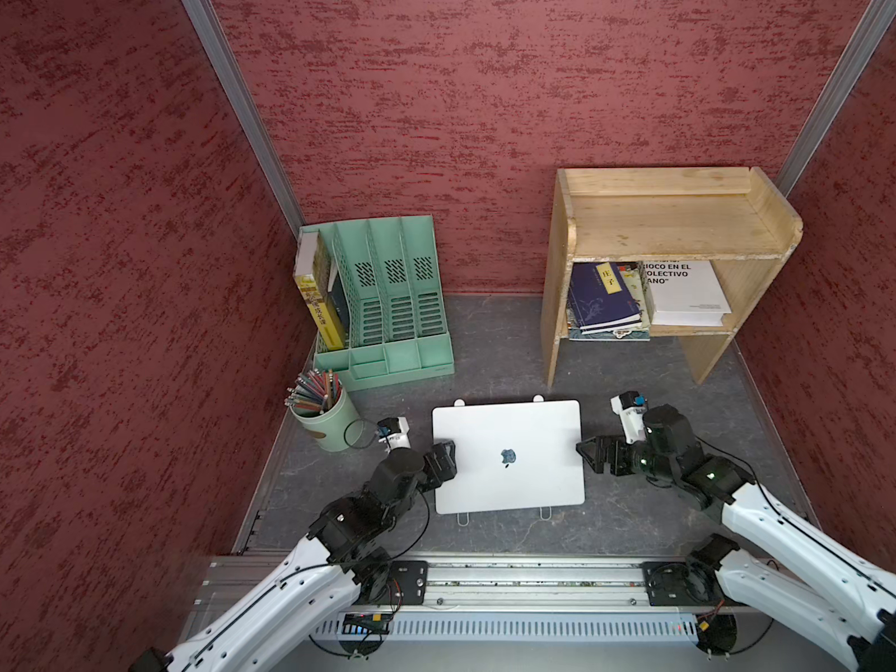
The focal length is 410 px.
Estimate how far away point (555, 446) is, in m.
0.833
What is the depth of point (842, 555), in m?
0.466
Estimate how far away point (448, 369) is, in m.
1.035
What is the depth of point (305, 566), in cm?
52.0
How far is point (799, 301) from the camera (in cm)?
93.9
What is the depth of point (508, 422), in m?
0.832
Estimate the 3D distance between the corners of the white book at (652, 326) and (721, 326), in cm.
14.9
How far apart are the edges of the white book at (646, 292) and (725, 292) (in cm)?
17.2
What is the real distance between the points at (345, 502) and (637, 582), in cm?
56.3
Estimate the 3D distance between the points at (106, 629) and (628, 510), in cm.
86.3
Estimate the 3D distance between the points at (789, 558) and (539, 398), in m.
0.475
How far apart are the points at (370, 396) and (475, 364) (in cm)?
27.5
